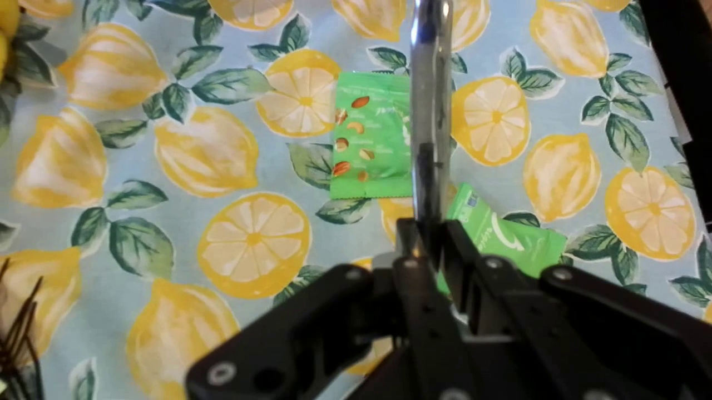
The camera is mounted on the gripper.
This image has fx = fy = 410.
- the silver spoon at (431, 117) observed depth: 164 mm
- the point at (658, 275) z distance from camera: 318 mm
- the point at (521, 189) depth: 326 mm
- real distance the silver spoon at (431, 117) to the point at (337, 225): 154 mm
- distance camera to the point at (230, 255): 289 mm
